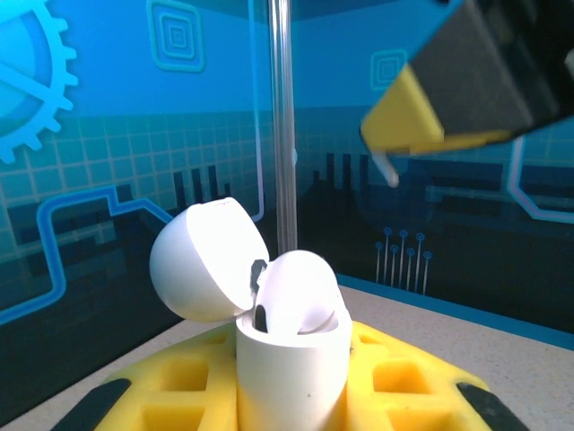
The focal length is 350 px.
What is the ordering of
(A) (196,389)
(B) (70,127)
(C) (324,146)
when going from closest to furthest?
(A) (196,389) → (B) (70,127) → (C) (324,146)

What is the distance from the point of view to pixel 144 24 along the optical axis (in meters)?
0.57

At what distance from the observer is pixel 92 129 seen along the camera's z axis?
526 millimetres

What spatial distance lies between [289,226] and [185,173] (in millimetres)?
344

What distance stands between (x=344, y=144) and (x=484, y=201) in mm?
314

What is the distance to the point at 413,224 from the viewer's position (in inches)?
29.82

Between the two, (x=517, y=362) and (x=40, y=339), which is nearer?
(x=40, y=339)

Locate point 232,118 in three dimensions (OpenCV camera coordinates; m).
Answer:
(-0.118, -0.208, 0.758)

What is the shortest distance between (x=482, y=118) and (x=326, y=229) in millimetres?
756

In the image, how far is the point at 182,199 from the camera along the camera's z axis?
2.228 feet

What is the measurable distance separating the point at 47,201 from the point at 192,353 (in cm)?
53.3

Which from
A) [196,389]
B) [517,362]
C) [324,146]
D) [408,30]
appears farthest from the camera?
[324,146]

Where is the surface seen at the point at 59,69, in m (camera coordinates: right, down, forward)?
(-0.317, -0.202, 0.481)

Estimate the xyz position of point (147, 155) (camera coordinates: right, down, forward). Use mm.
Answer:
(-243, -103, 606)

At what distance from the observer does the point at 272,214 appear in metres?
0.91

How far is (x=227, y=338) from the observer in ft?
0.23

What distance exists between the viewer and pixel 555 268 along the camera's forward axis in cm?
62.1

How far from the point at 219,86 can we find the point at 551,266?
71.8 centimetres

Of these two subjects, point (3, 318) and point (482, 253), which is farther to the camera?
point (482, 253)

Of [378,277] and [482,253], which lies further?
[378,277]

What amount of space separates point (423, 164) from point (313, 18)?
403 millimetres

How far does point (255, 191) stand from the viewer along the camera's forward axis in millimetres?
849

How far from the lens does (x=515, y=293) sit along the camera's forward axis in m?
0.67
